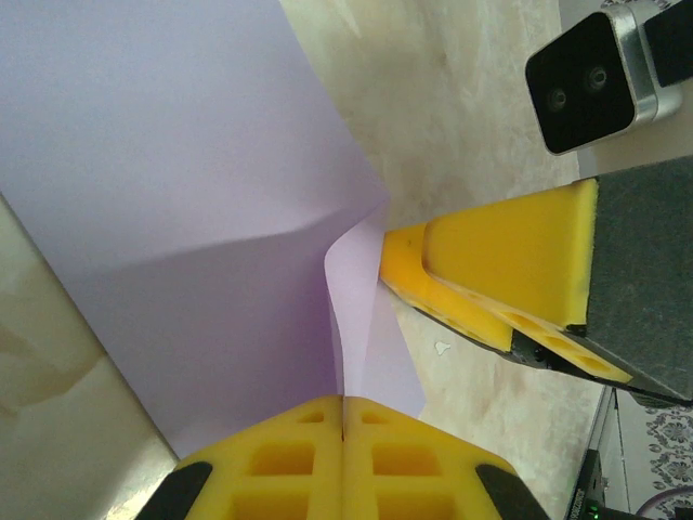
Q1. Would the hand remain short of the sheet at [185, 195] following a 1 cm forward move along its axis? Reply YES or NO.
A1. YES

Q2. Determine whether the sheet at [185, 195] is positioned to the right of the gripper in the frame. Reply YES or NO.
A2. NO

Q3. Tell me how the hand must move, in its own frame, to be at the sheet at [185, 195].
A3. left 3.9 cm, then up 4.1 cm, then forward 3.2 cm

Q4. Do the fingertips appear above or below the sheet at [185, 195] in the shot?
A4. below

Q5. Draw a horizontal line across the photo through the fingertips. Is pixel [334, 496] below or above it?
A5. below

